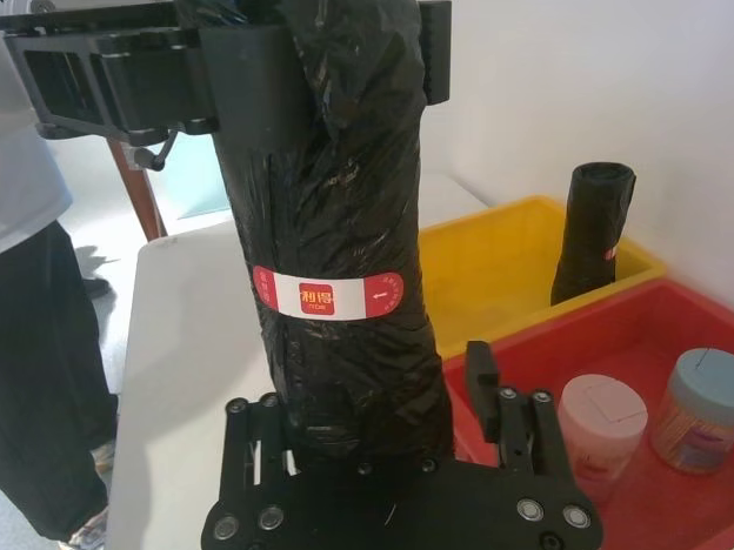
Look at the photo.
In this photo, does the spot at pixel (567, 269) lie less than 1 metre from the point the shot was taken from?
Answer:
yes
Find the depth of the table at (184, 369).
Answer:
0.47 metres
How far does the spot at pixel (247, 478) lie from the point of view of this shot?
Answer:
0.12 metres
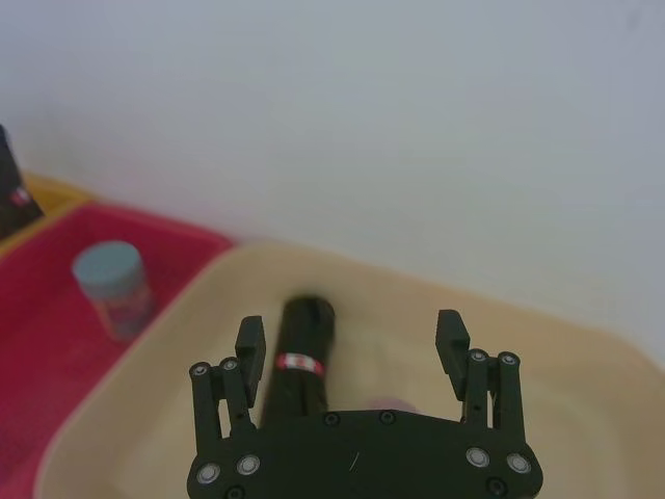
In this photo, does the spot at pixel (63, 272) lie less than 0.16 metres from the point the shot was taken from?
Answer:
no
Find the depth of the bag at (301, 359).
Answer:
0.32 metres
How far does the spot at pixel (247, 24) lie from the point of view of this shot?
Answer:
0.28 metres
